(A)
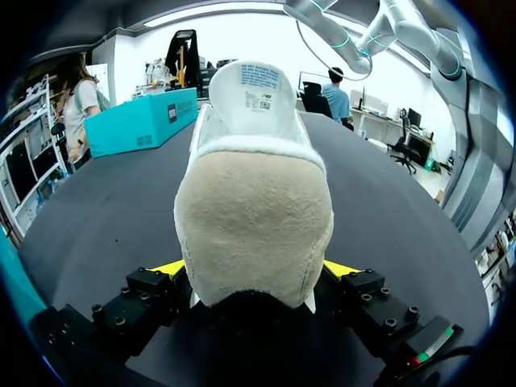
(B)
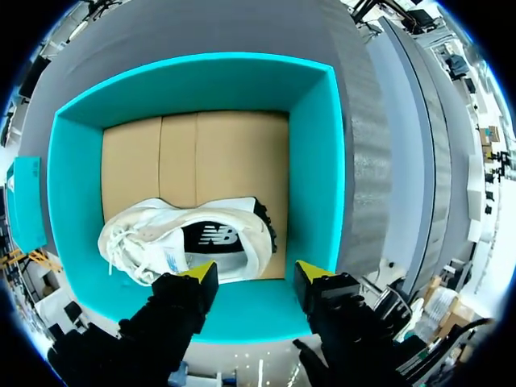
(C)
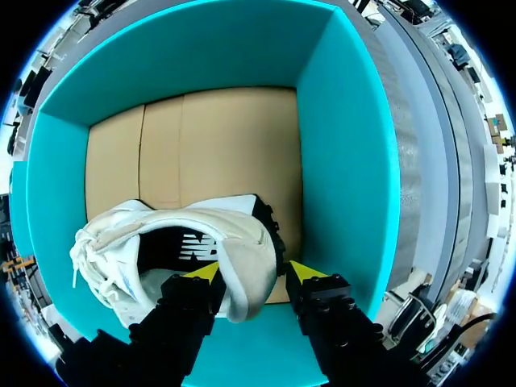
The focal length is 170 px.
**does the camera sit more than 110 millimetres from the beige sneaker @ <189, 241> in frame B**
Yes

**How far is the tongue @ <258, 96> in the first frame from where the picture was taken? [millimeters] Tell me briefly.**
That's 114 millimetres.

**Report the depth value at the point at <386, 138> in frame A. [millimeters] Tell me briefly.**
That's 2954 millimetres.

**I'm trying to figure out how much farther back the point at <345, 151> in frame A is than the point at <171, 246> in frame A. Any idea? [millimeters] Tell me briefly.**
The point at <345, 151> in frame A is 230 millimetres farther back.

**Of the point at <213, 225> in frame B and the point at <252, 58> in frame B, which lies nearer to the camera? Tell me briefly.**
It looks like the point at <252, 58> in frame B is nearer.

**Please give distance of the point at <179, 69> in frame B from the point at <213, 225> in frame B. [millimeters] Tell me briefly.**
185 millimetres or so.

